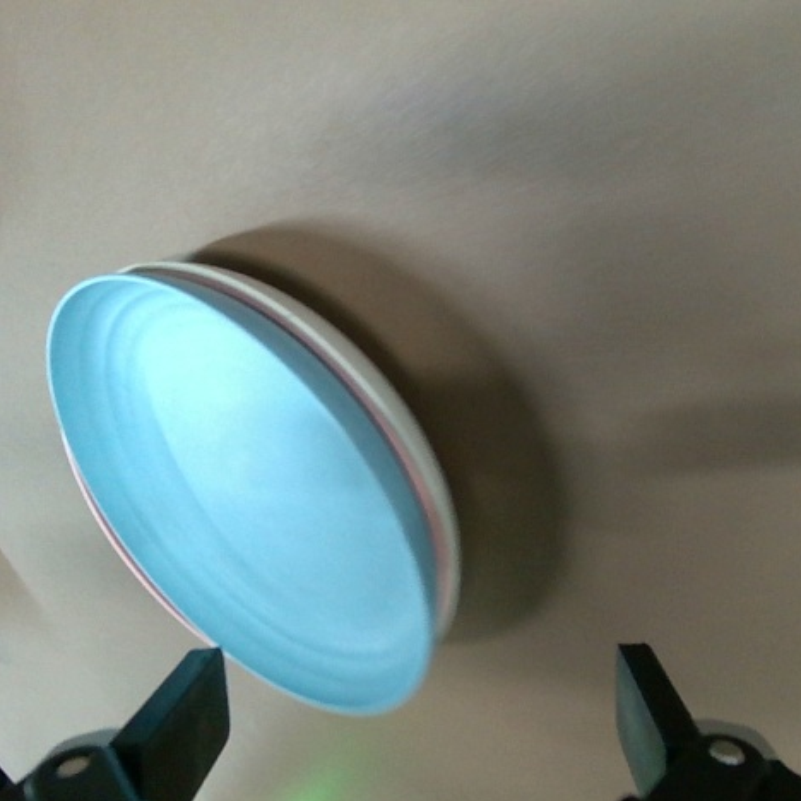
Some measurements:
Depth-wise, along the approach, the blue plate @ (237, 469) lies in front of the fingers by 13.6 cm.
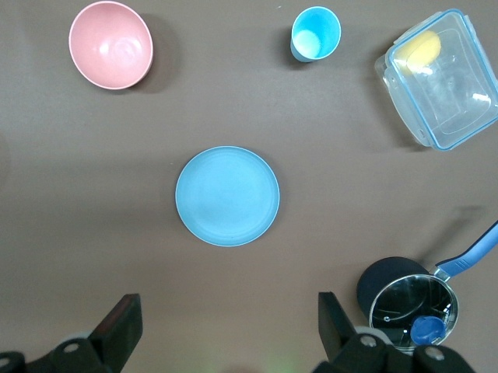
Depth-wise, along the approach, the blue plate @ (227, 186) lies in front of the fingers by 43.5 cm.
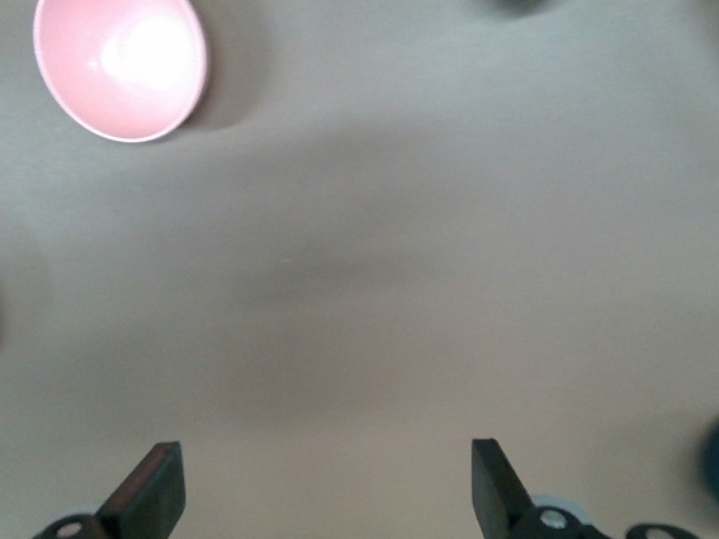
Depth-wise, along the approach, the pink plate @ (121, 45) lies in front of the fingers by 27.5 cm.
